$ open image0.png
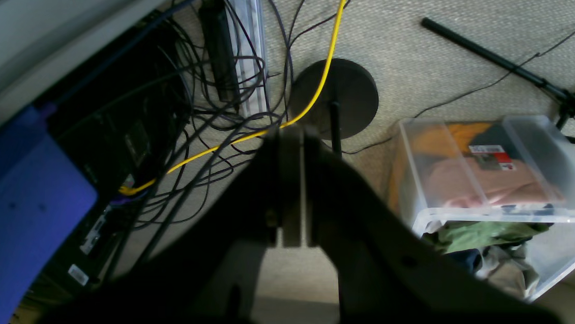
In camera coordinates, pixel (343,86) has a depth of 0.655 metres.
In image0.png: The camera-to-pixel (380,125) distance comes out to 0.741 metres.
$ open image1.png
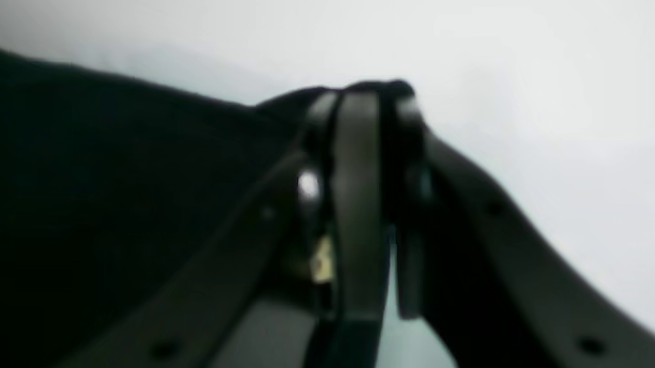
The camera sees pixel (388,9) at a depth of 0.451 metres.
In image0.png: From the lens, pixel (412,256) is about 0.059 metres away.
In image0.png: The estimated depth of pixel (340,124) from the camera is 0.727 metres.
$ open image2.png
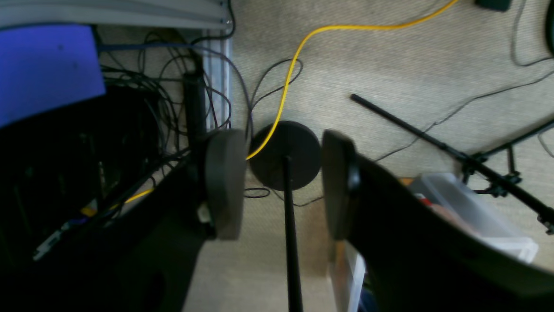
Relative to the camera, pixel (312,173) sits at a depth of 0.784 metres.
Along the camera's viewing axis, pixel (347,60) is 0.667 metres out.
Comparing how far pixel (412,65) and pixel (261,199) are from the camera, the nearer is pixel (412,65).
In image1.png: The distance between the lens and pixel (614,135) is 0.454 metres.
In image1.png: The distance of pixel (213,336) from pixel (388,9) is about 0.429 metres.
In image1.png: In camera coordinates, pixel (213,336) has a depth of 0.063 metres.
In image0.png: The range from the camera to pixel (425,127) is 0.708 metres.
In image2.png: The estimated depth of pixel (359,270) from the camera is 0.634 metres.
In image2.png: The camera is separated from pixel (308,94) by 0.703 metres.
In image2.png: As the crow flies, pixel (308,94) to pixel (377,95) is 0.186 metres.
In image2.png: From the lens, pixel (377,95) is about 0.703 metres away.
